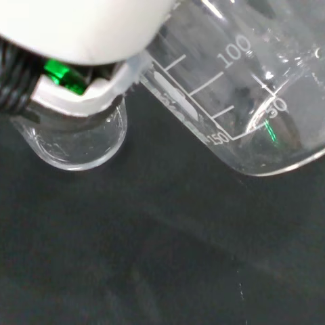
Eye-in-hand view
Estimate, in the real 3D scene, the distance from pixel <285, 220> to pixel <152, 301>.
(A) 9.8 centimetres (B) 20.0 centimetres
A
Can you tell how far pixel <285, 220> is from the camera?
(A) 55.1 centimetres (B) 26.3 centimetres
B
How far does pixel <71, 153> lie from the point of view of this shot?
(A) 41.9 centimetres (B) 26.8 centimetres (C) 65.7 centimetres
B
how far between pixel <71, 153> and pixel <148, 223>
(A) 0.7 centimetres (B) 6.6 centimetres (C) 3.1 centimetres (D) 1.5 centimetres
B
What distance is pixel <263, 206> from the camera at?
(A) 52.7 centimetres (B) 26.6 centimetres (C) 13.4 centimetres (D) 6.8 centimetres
B
